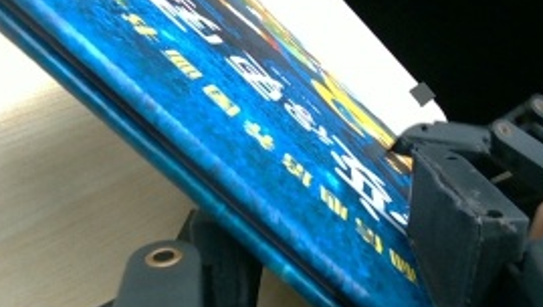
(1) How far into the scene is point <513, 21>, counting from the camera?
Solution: 811 millimeters or so.
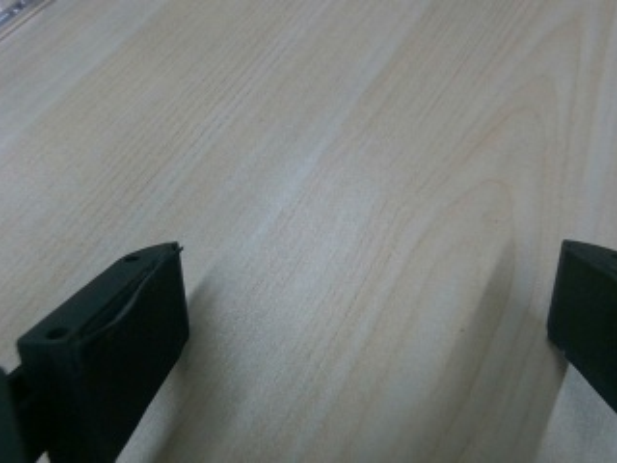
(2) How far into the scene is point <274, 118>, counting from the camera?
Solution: 131 millimeters or so.
